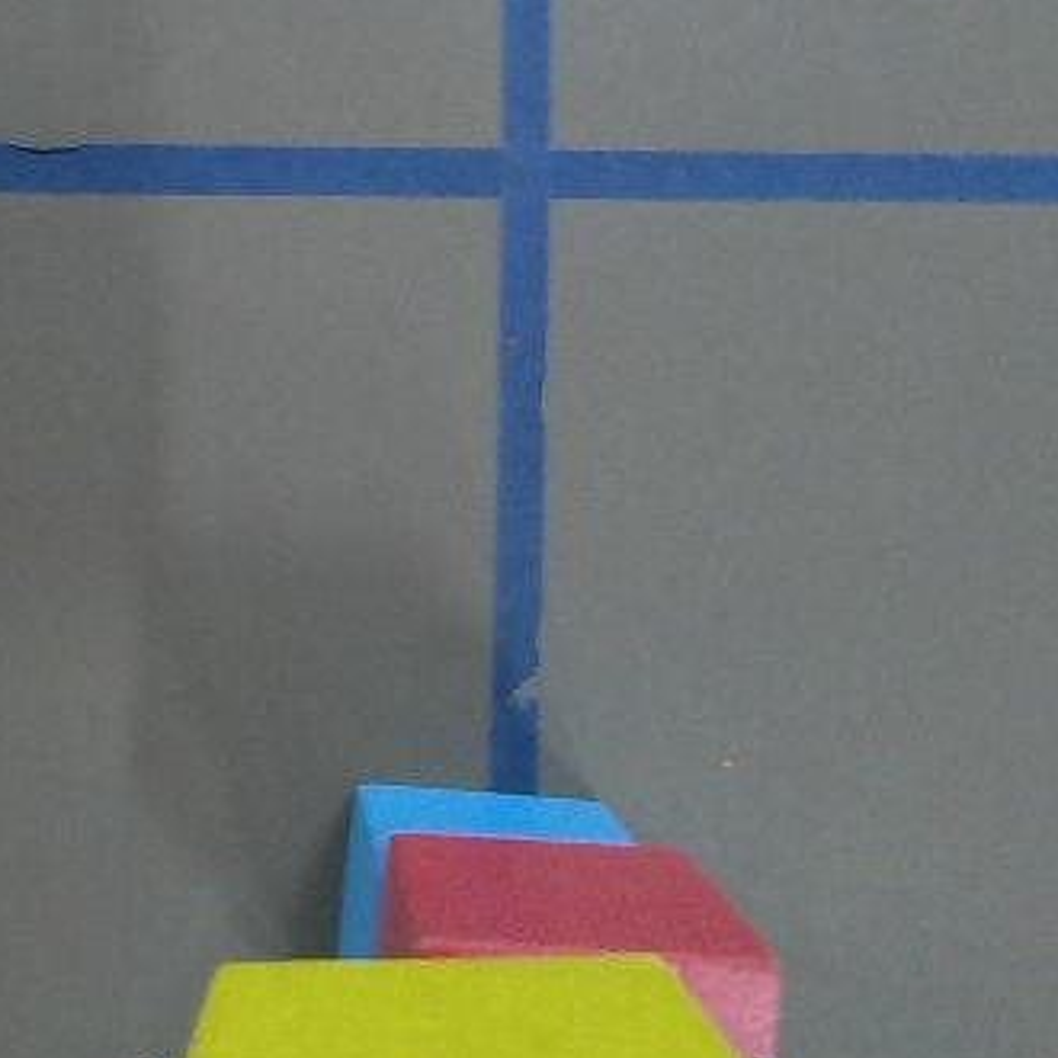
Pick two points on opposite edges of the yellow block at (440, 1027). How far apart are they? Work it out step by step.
Actual size ≈ 5.0 cm
Edge pixels: (197, 1027), (713, 1027)
Size in the image = 713 - 197 = 516 px
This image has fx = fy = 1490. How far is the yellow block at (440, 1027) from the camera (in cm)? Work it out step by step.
Distance = focal length · actual size / size in the image = 1490 · 5.0 / 516 = 14.4 cm
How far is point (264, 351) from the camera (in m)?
0.28
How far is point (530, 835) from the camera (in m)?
0.27
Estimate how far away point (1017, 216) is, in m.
0.30
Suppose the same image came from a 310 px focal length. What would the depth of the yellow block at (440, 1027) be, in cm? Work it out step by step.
Distance = focal length · actual size / size in the image = 310 · 5.0 / 516 = 3.0 cm
